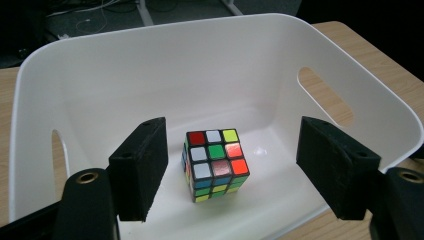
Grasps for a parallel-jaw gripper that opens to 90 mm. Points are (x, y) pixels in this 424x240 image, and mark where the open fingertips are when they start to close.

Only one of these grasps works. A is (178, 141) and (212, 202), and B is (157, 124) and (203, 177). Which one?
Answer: A

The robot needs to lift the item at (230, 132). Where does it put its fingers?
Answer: [[182, 143], [243, 194]]

